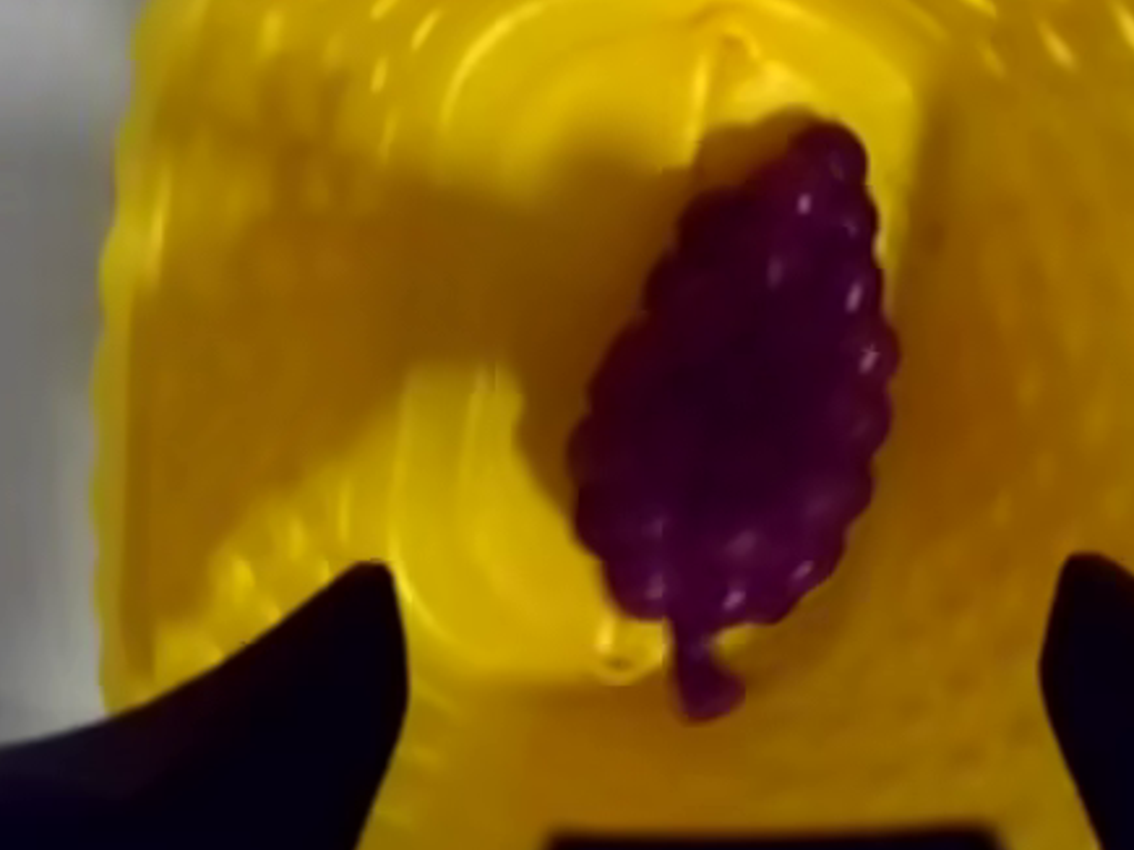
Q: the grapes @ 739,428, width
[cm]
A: I'd put it at 7.1 cm.
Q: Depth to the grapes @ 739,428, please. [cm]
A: Roughly 23.4 cm.
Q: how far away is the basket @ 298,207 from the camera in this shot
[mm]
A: About 185 mm.
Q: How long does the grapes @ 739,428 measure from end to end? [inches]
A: 4.8 in.
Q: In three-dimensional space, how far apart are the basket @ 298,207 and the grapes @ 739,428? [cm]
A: Roughly 11.0 cm.
